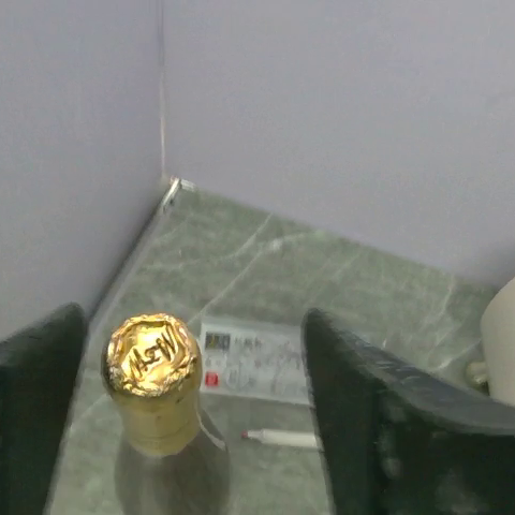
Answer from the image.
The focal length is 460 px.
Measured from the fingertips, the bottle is 2.6 cm away.
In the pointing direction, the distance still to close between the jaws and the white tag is 14.9 cm.
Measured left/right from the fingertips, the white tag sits 4.3 cm to the right.
